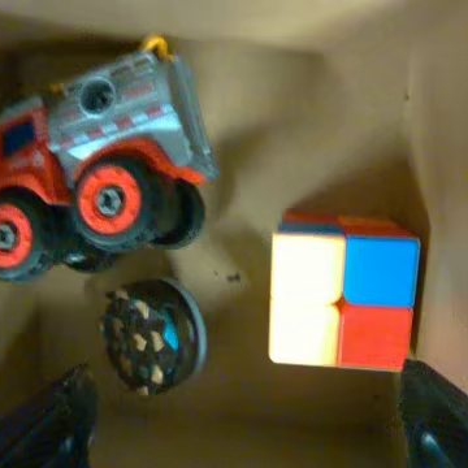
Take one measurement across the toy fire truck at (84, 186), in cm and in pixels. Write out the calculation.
True size ≈ 7.7 cm
Edge pixels: (57, 85), (106, 265)
Apparent size = √((106 - 57)² + (265 - 85)²) = 187 px
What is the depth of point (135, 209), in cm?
14.0
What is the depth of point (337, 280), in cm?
15.1
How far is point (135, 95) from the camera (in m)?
0.150
